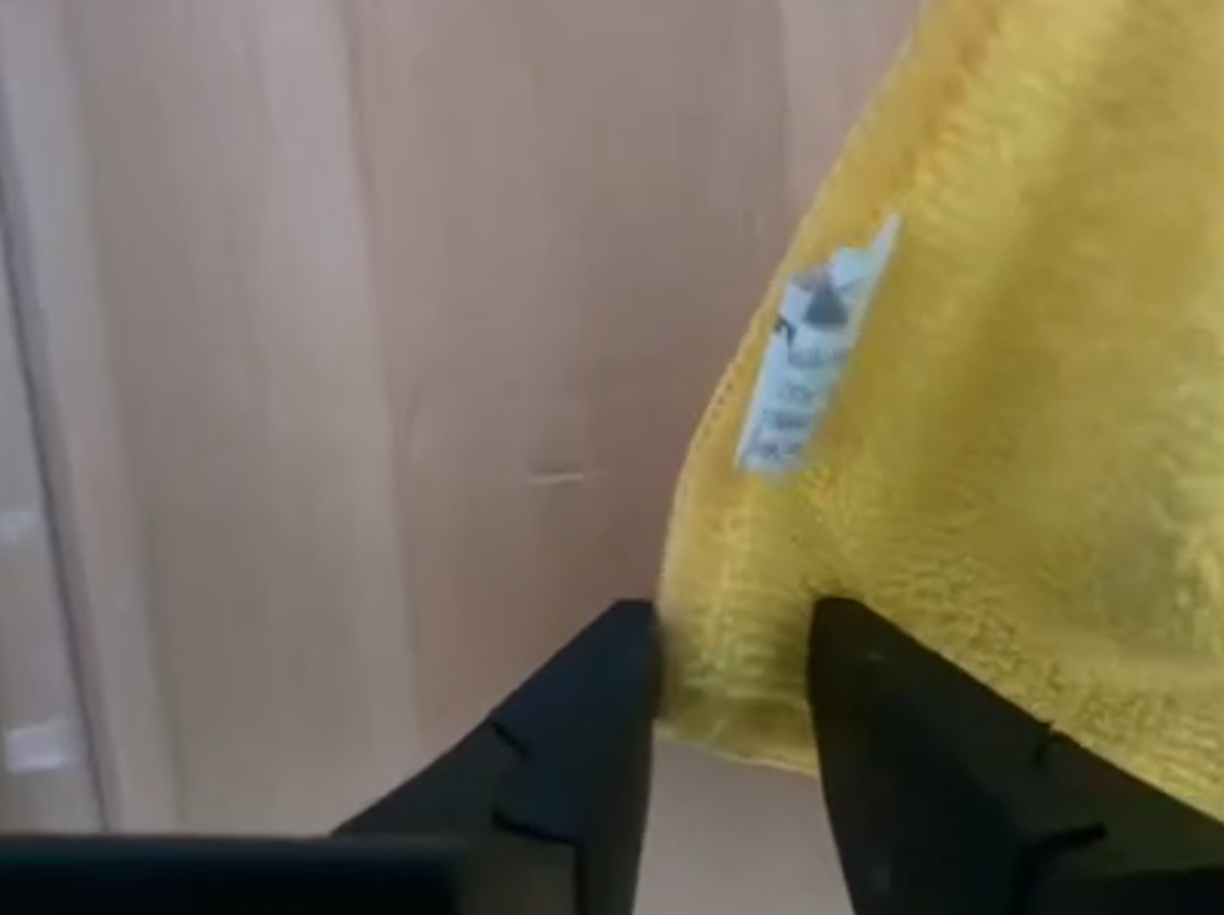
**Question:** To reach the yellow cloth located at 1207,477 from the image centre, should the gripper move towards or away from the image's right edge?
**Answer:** Towards.

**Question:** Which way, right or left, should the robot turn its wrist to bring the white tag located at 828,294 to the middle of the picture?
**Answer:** Right.

